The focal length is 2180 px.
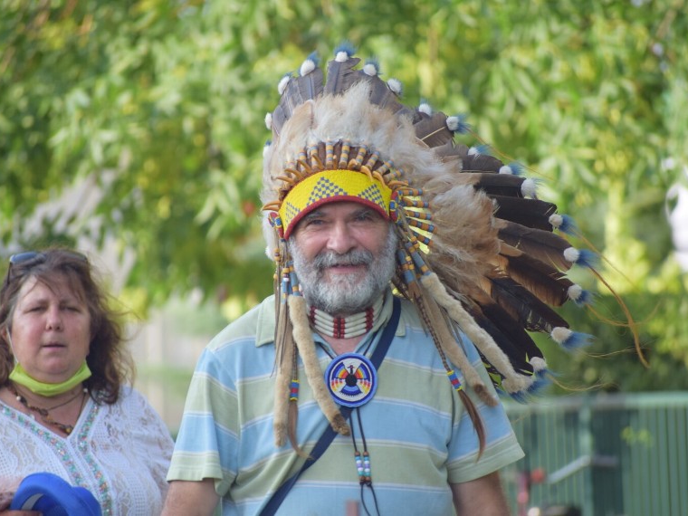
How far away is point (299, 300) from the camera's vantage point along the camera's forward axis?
6.27m

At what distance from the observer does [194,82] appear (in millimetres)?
13546

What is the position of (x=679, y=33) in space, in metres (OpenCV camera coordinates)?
(1.88, -1.26, 12.20)

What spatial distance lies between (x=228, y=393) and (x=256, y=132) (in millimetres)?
7519

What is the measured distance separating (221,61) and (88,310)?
574 cm

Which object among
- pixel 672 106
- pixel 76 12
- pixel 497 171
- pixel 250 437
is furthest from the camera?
pixel 76 12

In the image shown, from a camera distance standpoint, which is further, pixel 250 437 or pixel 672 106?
pixel 672 106

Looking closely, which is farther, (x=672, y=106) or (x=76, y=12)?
(x=76, y=12)

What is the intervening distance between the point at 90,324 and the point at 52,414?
0.49 metres

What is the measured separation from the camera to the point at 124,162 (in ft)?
54.6

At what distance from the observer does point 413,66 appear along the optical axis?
47.6 ft

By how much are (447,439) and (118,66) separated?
8.49 metres

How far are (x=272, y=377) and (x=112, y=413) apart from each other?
192 cm

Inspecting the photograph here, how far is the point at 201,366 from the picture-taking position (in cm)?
608

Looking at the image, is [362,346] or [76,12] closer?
[362,346]

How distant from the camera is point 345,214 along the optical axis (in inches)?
245

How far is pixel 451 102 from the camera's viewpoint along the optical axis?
13.6m

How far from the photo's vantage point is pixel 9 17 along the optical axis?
14766 millimetres

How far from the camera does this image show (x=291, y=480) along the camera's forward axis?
5903mm

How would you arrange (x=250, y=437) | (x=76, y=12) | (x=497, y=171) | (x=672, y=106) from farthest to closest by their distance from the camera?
(x=76, y=12), (x=672, y=106), (x=497, y=171), (x=250, y=437)

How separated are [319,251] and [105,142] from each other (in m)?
7.55

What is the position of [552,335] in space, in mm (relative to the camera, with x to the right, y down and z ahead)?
(660, 245, 6890)

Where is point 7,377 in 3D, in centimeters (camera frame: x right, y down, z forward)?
(-116, 41, 756)
